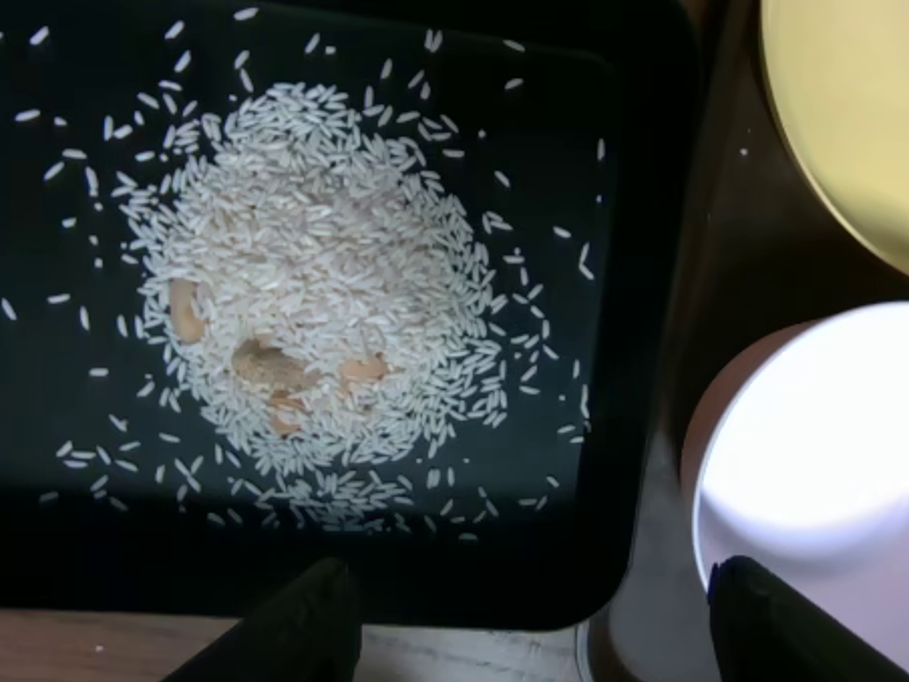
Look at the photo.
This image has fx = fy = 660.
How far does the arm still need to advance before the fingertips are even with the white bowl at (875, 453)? The white bowl at (875, 453): 5.0 inches.
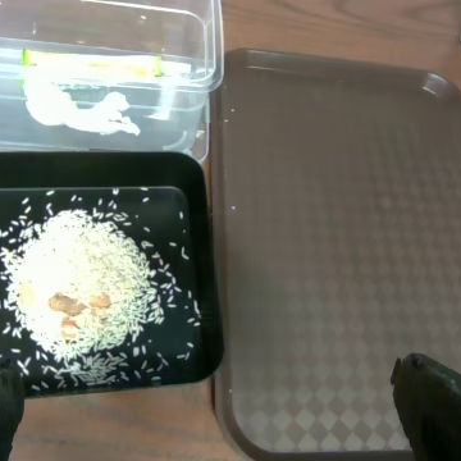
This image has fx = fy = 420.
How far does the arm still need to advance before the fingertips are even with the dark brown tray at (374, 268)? The dark brown tray at (374, 268): 9.9 inches.
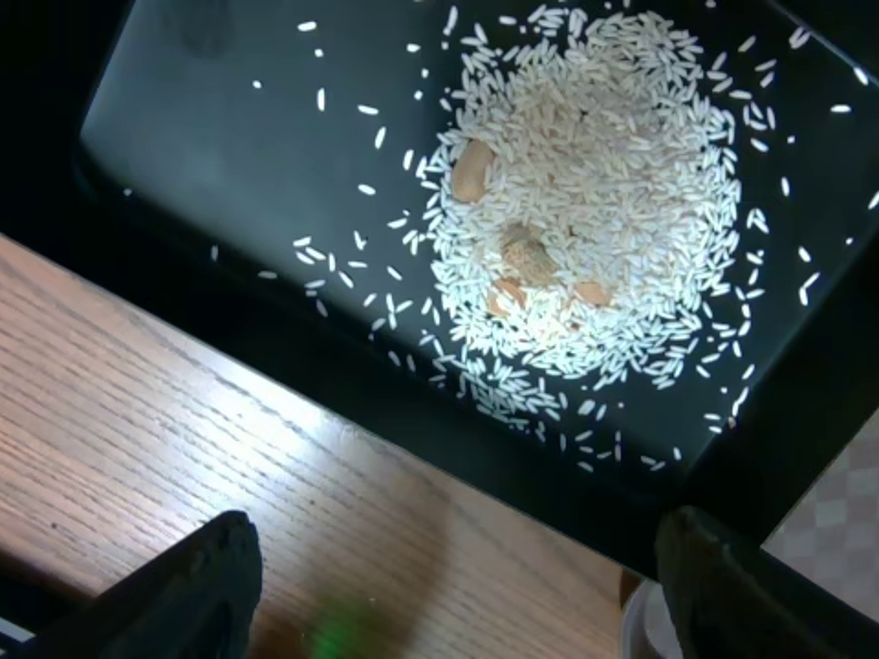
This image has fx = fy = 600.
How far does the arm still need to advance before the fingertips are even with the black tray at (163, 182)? The black tray at (163, 182): 5.0 inches.
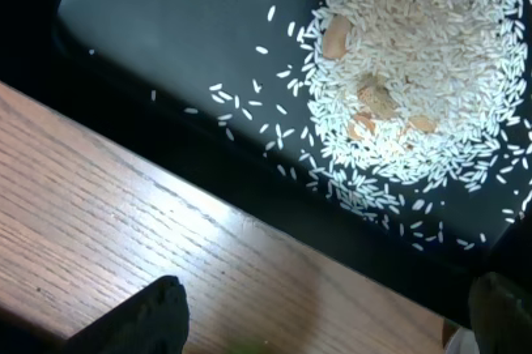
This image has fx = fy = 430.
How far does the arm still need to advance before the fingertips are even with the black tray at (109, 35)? The black tray at (109, 35): 5.0 inches.
